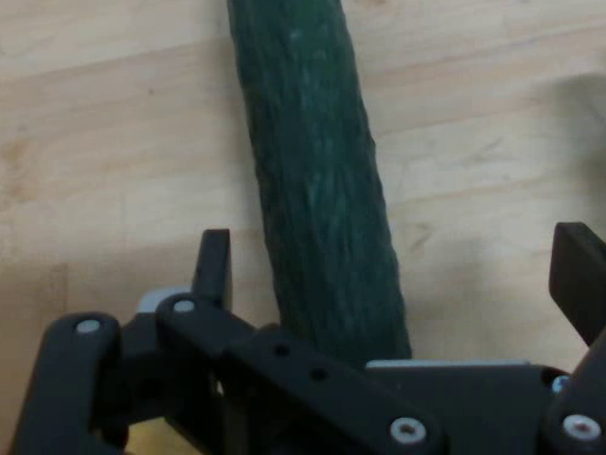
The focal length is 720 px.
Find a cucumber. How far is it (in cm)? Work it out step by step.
Position in the image: (313, 153)
Endpoints: (250, 135), (366, 113)
Span in the image = √((366 - 250)² + (135 - 113)²) = 118 px
Real span ≈ 3.4 cm
Distance from the camera = focal length · real span / span in the image = 720 · 3.4 / 118 = 20.7 cm
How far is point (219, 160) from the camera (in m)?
0.241
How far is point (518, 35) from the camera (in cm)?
24.2
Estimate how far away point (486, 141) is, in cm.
23.2
